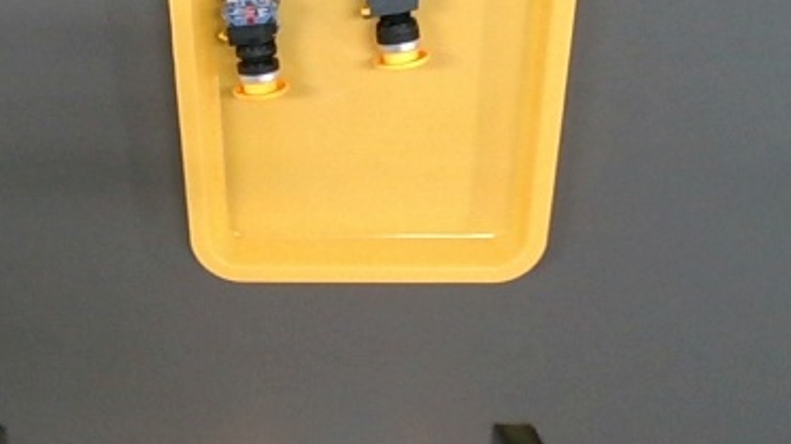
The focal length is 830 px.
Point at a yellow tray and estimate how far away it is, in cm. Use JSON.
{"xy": [366, 205], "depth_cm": 63.3}
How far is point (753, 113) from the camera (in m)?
0.590
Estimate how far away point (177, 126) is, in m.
0.614
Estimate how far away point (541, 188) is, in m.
0.599
